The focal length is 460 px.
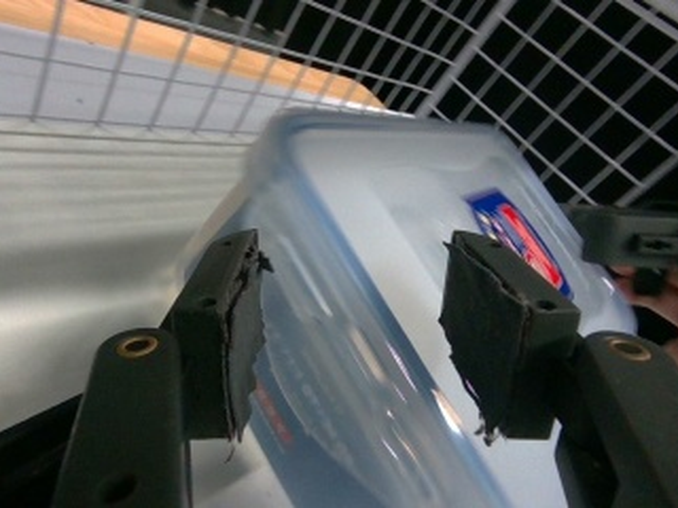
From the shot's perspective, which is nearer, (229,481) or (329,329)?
(329,329)

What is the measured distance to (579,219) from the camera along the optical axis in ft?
0.775

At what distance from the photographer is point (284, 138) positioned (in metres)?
0.109

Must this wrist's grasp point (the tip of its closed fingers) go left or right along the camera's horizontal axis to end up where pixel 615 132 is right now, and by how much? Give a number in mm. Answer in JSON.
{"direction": "right", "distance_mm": 320}

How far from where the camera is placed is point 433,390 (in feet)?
0.327

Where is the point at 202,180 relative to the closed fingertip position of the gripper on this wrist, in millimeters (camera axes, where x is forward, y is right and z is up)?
(98, -67, 42)

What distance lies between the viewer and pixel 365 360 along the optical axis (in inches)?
4.04

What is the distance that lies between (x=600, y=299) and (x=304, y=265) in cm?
18.7

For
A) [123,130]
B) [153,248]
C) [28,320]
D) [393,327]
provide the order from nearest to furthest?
[393,327]
[28,320]
[153,248]
[123,130]

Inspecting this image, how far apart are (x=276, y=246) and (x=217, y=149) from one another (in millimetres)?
150

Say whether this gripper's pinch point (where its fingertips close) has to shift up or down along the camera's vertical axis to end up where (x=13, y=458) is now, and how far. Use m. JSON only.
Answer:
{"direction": "down", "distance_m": 0.018}

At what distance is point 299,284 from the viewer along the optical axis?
4.16 inches

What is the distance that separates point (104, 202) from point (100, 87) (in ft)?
0.244

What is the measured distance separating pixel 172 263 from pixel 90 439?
123 mm

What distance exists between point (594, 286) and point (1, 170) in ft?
0.845

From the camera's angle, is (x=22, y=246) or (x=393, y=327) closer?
(x=393, y=327)

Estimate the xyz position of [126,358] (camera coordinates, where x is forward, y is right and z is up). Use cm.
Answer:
(6.4, -3.1, -1.5)

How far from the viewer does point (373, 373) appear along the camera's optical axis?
103 mm

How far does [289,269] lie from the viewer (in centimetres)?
10.6

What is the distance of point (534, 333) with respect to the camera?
0.071m

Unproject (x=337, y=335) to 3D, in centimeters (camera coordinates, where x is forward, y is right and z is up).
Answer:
(10.4, 0.0, -1.8)

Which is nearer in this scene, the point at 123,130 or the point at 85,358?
the point at 85,358

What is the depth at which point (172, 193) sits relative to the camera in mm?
193

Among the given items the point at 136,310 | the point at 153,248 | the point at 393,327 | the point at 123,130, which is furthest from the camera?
the point at 123,130

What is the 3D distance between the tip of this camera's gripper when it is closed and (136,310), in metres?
0.076

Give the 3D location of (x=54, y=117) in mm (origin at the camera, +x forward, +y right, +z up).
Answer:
(181, -117, 56)
